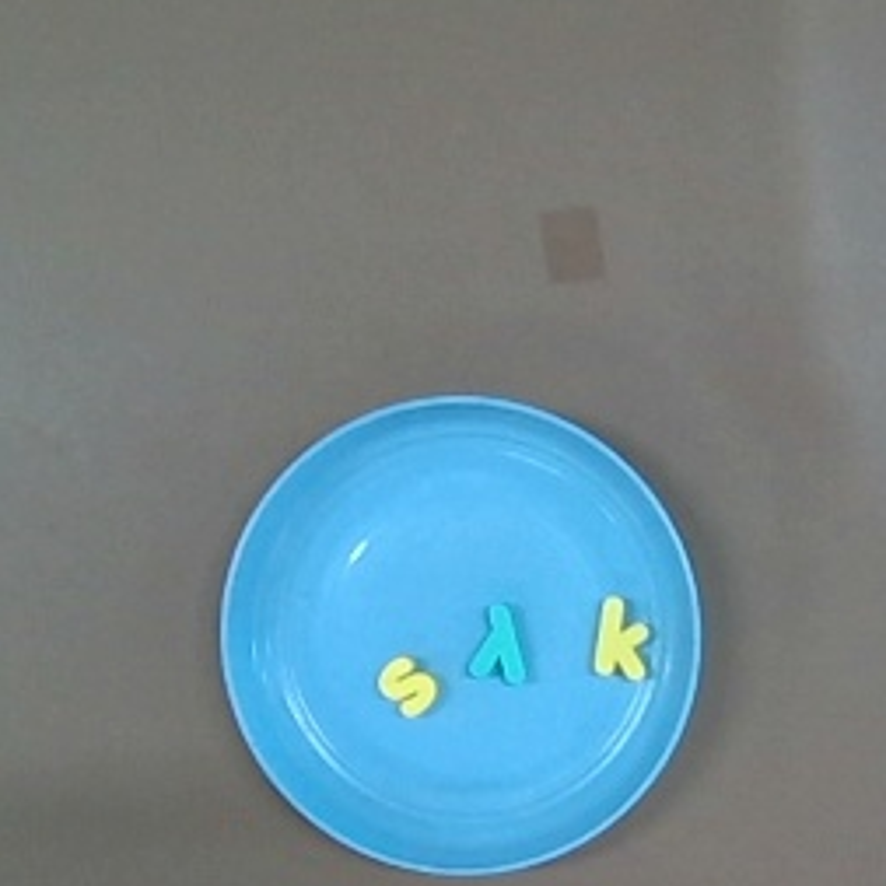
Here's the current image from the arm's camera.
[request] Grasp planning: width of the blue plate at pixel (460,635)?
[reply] 19.6 cm
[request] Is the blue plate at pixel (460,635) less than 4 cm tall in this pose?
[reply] yes
